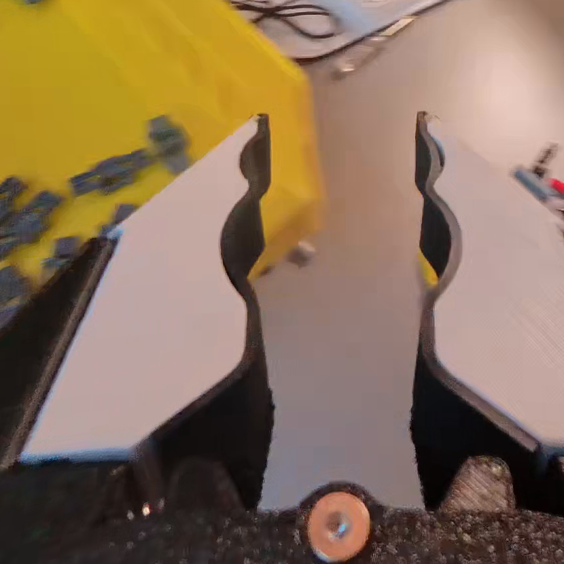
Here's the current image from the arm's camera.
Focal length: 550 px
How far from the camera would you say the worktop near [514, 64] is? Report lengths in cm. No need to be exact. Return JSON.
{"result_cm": 29}
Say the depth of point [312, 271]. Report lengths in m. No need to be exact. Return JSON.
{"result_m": 0.26}
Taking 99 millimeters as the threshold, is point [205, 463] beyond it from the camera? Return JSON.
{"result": false}
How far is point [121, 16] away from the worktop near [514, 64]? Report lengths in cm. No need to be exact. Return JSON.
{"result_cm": 22}
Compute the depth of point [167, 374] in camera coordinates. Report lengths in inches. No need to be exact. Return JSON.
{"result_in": 3}
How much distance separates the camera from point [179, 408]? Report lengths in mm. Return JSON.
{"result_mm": 73}
